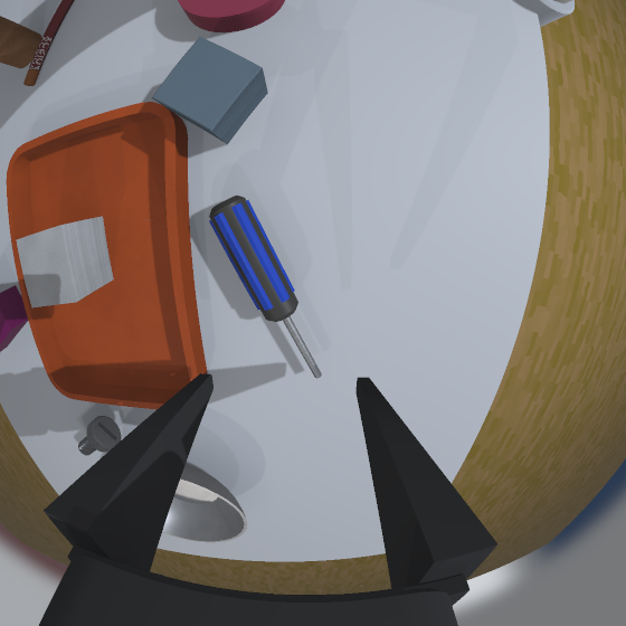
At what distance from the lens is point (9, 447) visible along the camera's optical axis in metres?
1.07

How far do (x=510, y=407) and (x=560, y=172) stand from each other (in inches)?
40.38

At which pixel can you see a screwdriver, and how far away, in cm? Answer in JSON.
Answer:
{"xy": [258, 266], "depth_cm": 14.8}

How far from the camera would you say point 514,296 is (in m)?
0.19

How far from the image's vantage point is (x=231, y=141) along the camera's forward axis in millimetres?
141

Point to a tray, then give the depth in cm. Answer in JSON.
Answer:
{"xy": [138, 304], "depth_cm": 16.9}

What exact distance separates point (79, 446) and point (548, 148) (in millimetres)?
465

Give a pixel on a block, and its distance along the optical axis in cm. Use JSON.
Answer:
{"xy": [214, 88], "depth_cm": 9.9}

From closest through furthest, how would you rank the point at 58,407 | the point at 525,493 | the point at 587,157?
the point at 58,407 < the point at 587,157 < the point at 525,493

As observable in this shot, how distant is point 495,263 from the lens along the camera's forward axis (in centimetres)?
17.9

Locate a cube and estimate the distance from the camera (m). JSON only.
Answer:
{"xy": [65, 262], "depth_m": 0.114}

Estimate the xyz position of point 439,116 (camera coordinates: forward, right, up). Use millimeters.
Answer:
(141, 77, 119)

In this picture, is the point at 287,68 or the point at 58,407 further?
the point at 58,407

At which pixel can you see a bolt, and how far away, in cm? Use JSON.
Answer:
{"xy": [100, 436], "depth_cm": 18.4}

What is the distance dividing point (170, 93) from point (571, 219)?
1.30m

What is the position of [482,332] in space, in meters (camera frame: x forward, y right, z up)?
(0.200, 0.128, -0.015)

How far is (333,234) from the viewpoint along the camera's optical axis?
6.52 inches

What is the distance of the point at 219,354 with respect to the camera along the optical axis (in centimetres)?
19.0

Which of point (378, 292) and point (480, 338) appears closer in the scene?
point (378, 292)

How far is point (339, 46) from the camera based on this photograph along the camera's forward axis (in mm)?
121

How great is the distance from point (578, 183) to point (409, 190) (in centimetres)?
120.7

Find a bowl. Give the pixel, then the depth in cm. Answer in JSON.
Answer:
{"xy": [204, 510], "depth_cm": 25.0}

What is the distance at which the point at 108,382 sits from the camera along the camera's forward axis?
0.623ft
